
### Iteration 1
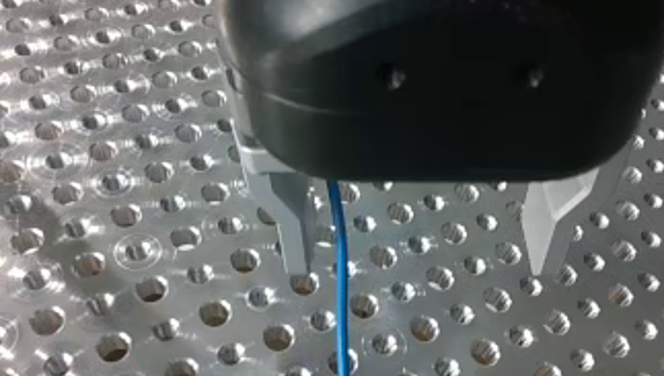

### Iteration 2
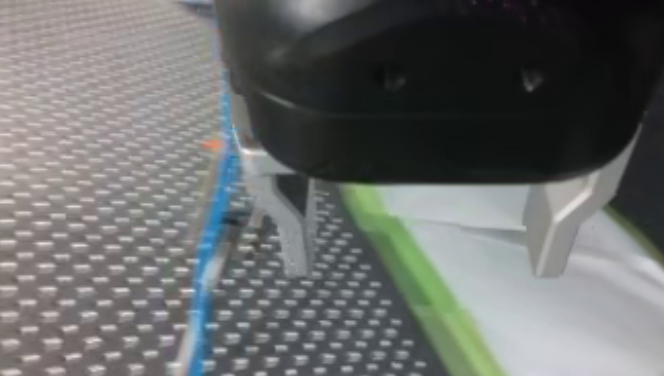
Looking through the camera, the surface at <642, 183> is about eighty centimetres away.

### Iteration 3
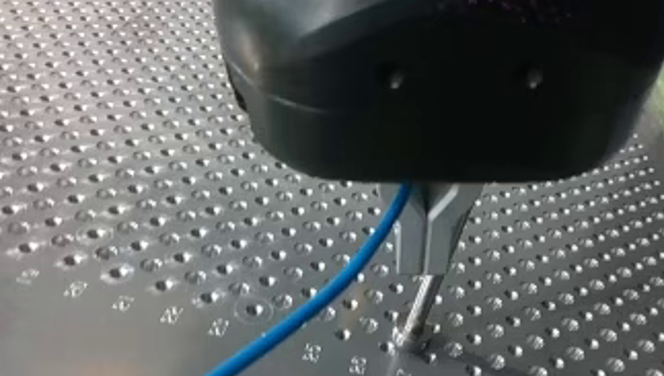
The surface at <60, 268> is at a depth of twenty-seven centimetres.

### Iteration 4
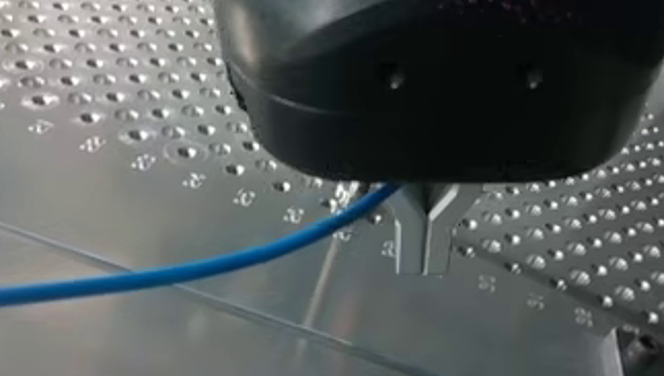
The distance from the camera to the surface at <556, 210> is twenty-nine centimetres.
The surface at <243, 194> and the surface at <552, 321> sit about thirteen centimetres from each other.
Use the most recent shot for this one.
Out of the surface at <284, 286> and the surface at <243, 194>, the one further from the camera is the surface at <243, 194>.
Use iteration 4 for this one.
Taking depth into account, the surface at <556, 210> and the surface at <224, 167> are sixteen centimetres apart.

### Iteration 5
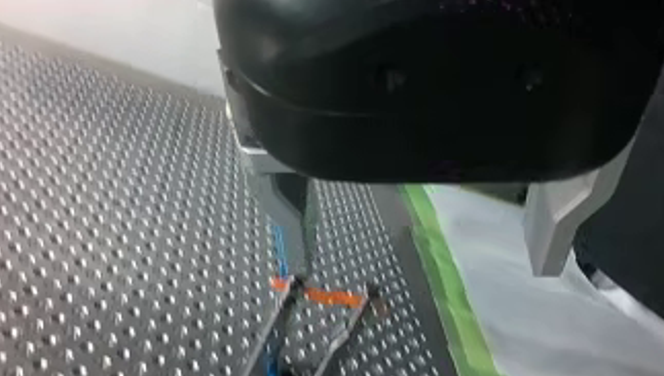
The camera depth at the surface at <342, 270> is fifty-five centimetres.
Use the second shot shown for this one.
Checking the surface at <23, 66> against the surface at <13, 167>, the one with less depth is the surface at <13, 167>.
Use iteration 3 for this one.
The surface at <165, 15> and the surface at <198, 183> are twenty-four centimetres apart.
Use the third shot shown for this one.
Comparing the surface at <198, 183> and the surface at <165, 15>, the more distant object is the surface at <165, 15>.
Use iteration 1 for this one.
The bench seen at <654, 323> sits twenty centimetres from the camera.
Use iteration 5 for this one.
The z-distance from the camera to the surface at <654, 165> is eighty centimetres.
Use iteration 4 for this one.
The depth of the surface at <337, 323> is twenty centimetres.
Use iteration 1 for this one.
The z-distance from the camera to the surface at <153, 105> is twenty-four centimetres.
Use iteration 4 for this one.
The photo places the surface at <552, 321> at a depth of twenty-three centimetres.
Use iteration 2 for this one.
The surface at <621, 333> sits fifty-seven centimetres from the camera.
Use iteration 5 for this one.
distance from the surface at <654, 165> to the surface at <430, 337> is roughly forty-eight centimetres
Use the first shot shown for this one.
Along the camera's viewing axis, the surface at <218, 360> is eighteen centimetres out.
